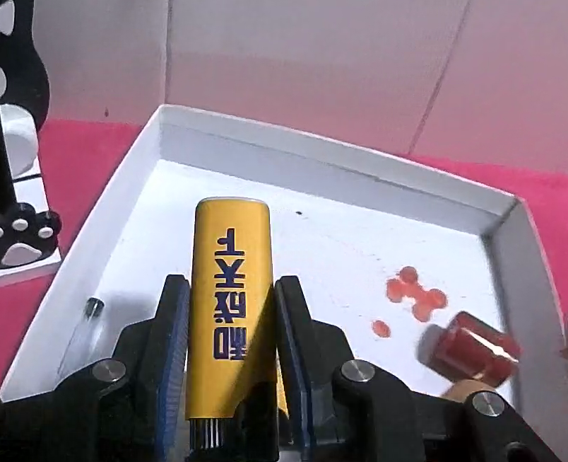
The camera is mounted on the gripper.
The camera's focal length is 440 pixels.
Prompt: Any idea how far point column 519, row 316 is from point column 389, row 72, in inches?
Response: I get 7.2 in.

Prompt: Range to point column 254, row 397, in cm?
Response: 10.5 cm from the camera.

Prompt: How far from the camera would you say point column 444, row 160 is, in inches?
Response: About 13.8 in from the camera.

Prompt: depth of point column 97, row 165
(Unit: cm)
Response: 25.8 cm from the camera.

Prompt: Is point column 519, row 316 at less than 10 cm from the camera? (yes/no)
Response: no

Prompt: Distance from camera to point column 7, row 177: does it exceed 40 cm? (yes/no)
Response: no

